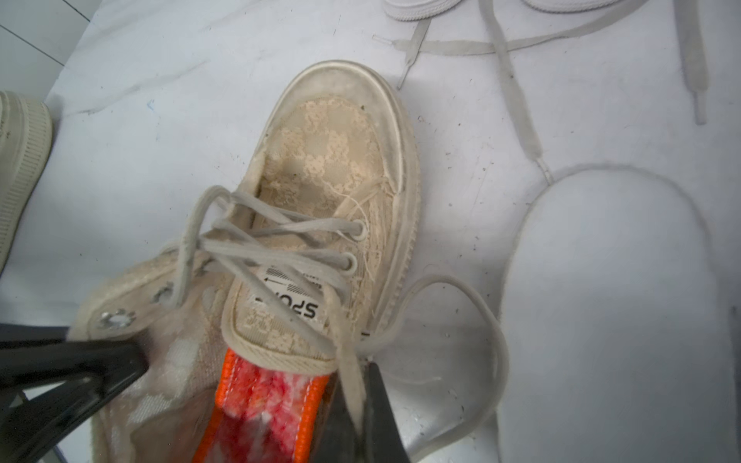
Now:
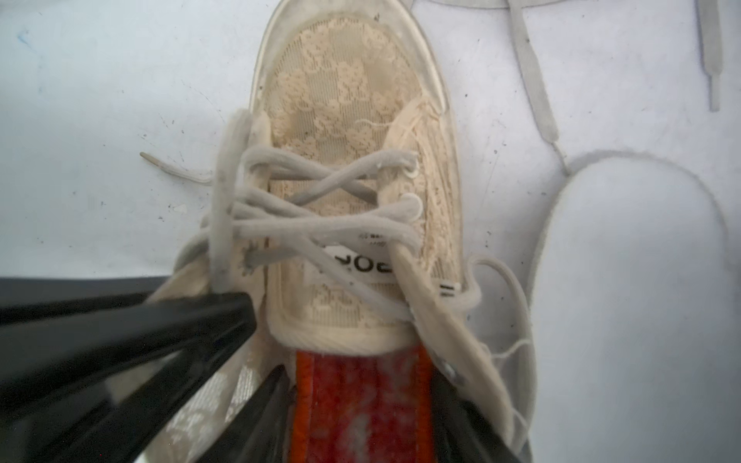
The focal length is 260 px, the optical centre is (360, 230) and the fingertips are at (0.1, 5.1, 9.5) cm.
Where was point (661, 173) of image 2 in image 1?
[638, 182]
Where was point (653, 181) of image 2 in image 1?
[631, 190]
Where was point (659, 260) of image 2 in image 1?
[633, 262]
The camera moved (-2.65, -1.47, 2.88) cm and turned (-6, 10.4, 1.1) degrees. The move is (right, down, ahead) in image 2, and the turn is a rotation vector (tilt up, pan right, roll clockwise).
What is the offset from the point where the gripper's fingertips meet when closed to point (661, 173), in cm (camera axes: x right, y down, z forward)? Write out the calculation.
Match in image 1: (638, 182)
Lens distortion: small
With the camera's turn undone = (638, 182) rotated by (6, -10.4, -1.1) degrees = (556, 159)
Disparity in x = 556 - 661 = -105 px
Pixels from centre = 556 - 360 = 196 px
Depth = (focal length · move right - pixels from centre · move ahead) / disparity = (260 · (-2.65) - 196 · 2.88) / (-105) = (-689 - 564.48) / (-105) = -1253.48 / (-105) = 11.9 cm
Right of the camera = (x - centre x) · depth / focal length = (661 - 360) · 11.9 / 260 = 13.8 cm
Down from the camera = (y - centre y) · depth / focal length = (173 - 230) · 11.9 / 260 = -2.6 cm
Offset = (right, down, depth) - fingertips = (13.8, -2.6, 11.9) - (0.1, 5.1, 9.5) = (13.7, -7.7, 2.4) cm
If I closed now, would that point be between the fingertips? no
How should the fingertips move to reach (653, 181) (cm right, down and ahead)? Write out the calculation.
Match in image 1: (631, 190)
Lens distortion: small
With the camera's turn undone = (631, 190) rotated by (6, -10.4, -1.1) degrees = (551, 166)
Disparity in x = 551 - 653 = -102 px
Pixels from centre = 551 - 360 = 191 px
Depth = (focal length · move right - pixels from centre · move ahead) / disparity = (260 · (-2.65) - 191 · 2.88) / (-102) = (-689 - 550.08) / (-102) = -1239.08 / (-102) = 12.1 cm
Right of the camera = (x - centre x) · depth / focal length = (653 - 360) · 12.1 / 260 = 13.6 cm
Down from the camera = (y - centre y) · depth / focal length = (181 - 230) · 12.1 / 260 = -2.3 cm
Offset = (right, down, depth) - fingertips = (13.6, -2.3, 12.1) - (0.1, 5.1, 9.5) = (13.5, -7.4, 2.6) cm
If I closed now, would that point be between the fingertips? no
